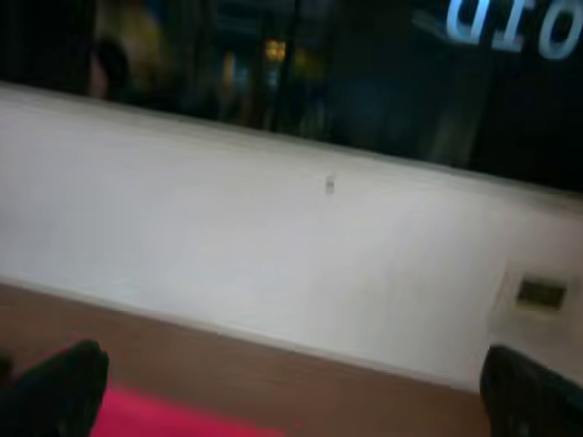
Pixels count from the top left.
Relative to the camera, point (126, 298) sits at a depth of 80 centimeters.
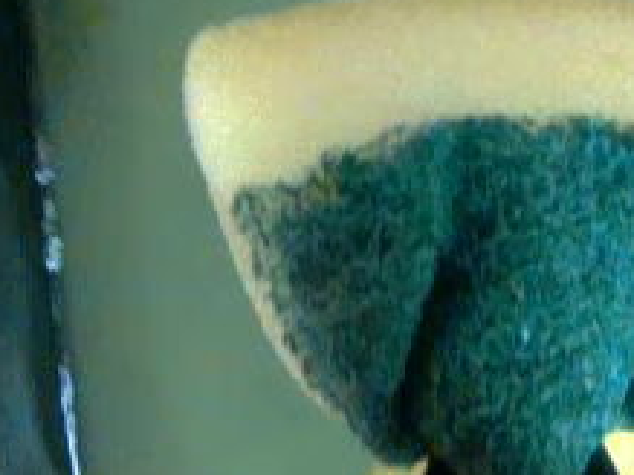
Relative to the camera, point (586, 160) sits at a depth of 7 centimeters.
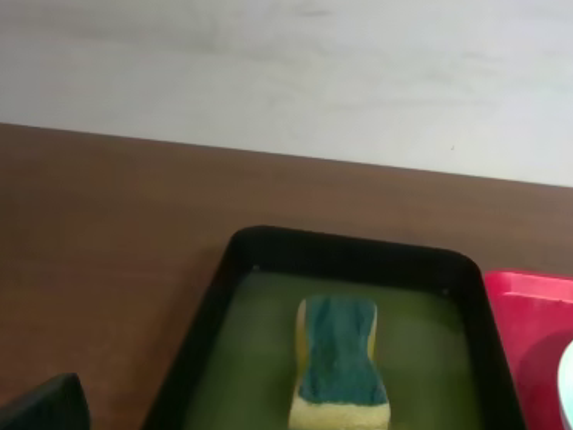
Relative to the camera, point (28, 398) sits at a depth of 8 centimeters.
